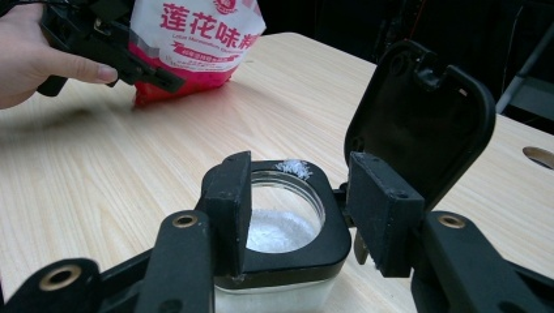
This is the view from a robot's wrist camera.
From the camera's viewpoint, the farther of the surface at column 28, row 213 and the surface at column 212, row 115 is the surface at column 212, row 115.
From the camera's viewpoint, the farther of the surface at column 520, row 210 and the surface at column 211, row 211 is the surface at column 520, row 210.
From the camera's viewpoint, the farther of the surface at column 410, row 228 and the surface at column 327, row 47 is the surface at column 327, row 47.
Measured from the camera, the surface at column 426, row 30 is 174.4 cm away.
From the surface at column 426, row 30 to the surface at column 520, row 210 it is 181.5 cm.
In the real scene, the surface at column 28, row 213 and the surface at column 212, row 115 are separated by 20.8 cm, point to point.
